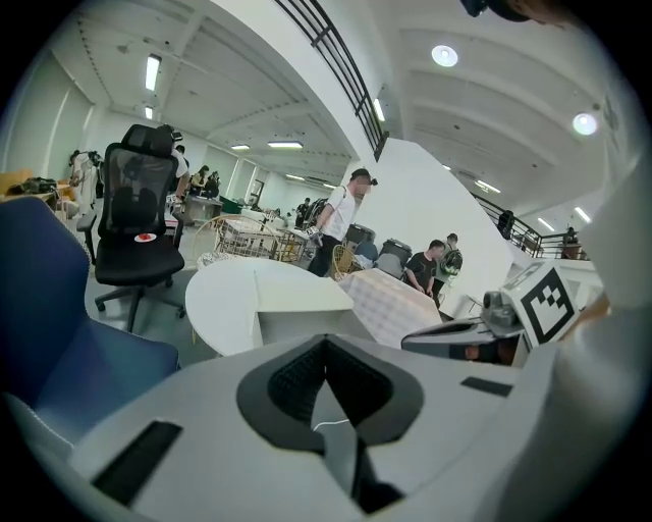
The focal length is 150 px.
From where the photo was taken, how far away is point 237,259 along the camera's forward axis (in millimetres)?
542

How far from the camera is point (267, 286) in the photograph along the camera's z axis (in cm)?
31.6

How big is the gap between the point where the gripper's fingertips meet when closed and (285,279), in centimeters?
28.9

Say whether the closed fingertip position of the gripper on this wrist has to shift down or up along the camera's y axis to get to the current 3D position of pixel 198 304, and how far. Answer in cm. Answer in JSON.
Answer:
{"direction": "down", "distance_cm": 4.1}

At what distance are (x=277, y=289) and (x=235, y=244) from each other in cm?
171.9

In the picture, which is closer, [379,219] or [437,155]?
[379,219]

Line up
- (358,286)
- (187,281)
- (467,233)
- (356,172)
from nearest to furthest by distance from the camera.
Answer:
(358,286)
(187,281)
(356,172)
(467,233)

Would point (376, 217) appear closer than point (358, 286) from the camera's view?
No

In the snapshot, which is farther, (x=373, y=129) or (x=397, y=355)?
(x=373, y=129)

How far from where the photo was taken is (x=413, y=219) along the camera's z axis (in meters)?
3.13

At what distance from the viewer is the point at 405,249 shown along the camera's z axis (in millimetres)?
2713

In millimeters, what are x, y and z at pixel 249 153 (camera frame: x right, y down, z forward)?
(-2640, -3761, 4402)

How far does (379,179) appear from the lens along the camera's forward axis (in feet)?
11.20

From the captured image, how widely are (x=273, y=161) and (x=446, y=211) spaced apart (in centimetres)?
549.1

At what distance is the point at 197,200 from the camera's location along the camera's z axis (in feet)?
8.63

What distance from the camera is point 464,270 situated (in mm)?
2695

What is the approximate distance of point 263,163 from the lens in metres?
4.77

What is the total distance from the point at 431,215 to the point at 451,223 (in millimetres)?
501

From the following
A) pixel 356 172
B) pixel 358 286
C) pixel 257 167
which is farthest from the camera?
pixel 257 167

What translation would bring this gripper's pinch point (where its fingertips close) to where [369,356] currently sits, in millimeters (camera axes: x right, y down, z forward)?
(16, -3, -37)

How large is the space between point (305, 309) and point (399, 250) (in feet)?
9.32

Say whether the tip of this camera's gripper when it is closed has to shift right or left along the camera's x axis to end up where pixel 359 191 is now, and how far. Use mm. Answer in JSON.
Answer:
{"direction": "right", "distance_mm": 351}

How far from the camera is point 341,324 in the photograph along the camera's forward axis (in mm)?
384

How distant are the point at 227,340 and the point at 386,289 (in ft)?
2.91

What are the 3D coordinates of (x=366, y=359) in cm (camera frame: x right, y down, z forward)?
(2.1, 5.0, 7.0)

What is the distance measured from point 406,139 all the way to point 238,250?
6.83 meters

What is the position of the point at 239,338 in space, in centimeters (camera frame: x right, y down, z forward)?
(-16.0, 14.6, 25.1)
